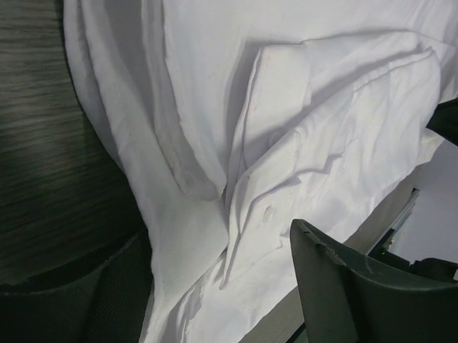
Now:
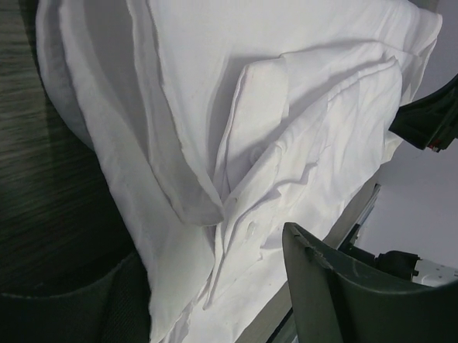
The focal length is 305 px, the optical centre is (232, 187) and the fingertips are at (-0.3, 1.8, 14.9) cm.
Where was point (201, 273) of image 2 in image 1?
[212, 248]
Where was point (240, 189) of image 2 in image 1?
[254, 169]
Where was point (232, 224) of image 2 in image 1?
[248, 205]
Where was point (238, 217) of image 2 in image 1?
[253, 199]
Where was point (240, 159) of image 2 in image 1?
[258, 143]
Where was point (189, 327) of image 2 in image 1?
[202, 301]
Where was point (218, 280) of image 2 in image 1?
[233, 261]
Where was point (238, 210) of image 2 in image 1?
[253, 191]
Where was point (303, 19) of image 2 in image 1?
[326, 7]
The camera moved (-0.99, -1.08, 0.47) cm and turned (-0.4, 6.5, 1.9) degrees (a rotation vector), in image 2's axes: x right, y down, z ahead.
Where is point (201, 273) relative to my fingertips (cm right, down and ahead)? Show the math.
Match in image 1: (212, 248)
Lens distortion: small
Corrected for the turn = (212, 248) rotated by (0.4, -6.5, -1.9) degrees = (179, 248)
Parallax in y = 248 - 273 = -25 px
Pixels from centre = 248 - 187 = 61 px
Depth = (focal length × move down - pixels from centre × move ahead) / parallax = (305 × (-1.08) - 61 × 0.47) / (-25) = (-329.4 - 28.67) / (-25) = -358.07 / (-25) = 14.3 cm
Right of the camera = (x - centre x) × depth / focal length = (201 - 232) × 14.3 / 305 = -1.5 cm
Down from the camera = (y - centre y) × depth / focal length = (273 - 187) × 14.3 / 305 = 4.0 cm
Offset = (right, down, depth) - fingertips = (-1.5, 4.0, 14.3) - (-0.3, 1.8, 14.9) = (-1.2, 2.2, -0.6) cm
Between the fingers? yes
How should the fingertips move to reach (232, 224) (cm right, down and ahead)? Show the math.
Match in image 1: (248, 205)
Lens distortion: small
Corrected for the turn = (248, 205) rotated by (0.4, -6.5, -1.9) degrees = (214, 203)
Parallax in y = 203 - 224 = -21 px
Pixels from centre = 203 - 187 = 16 px
Depth = (focal length × move down - pixels from centre × move ahead) / parallax = (305 × (-1.08) - 16 × 0.47) / (-21) = (-329.4 - 7.52) / (-21) = -336.92 / (-21) = 16.0 cm
Right of the camera = (x - centre x) × depth / focal length = (232 - 232) × 16.0 / 305 = 0.0 cm
Down from the camera = (y - centre y) × depth / focal length = (224 - 187) × 16.0 / 305 = 1.9 cm
Offset = (right, down, depth) - fingertips = (0.0, 1.9, 16.0) - (-0.3, 1.8, 14.9) = (0.3, 0.1, 1.1) cm
Between the fingers? maybe
